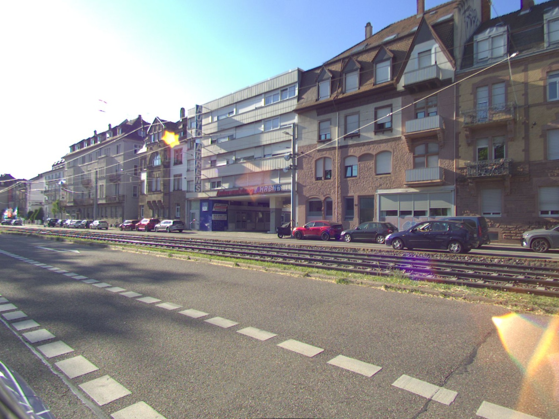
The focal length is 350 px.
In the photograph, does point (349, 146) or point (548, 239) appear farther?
point (349, 146)

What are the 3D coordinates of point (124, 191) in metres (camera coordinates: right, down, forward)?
(-26.92, -3.04, 61.67)

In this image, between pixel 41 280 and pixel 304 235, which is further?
pixel 304 235

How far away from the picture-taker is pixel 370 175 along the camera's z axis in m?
28.5

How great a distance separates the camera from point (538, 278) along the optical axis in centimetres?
814

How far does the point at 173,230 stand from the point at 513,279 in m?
37.5

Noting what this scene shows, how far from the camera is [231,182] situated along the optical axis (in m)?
41.1

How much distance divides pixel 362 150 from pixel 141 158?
40.3m

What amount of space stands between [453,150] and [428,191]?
326 cm

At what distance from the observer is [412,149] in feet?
85.8

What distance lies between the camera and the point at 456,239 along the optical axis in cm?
1478

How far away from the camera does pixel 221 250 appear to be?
691 inches

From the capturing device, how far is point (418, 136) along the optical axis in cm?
2560

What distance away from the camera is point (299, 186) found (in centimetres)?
3372

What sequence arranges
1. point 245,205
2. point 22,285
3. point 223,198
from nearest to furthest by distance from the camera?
point 22,285 < point 223,198 < point 245,205

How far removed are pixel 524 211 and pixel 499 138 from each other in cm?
478

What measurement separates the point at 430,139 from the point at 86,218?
6962 centimetres

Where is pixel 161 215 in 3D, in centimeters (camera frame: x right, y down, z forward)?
(-1721, 89, 5142)

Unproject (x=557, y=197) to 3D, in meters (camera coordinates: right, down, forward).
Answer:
(16.51, -0.69, 20.18)

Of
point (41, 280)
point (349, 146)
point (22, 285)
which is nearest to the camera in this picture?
point (22, 285)

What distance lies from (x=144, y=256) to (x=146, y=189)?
43.1 meters

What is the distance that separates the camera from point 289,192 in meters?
34.7

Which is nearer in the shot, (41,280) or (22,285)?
(22,285)
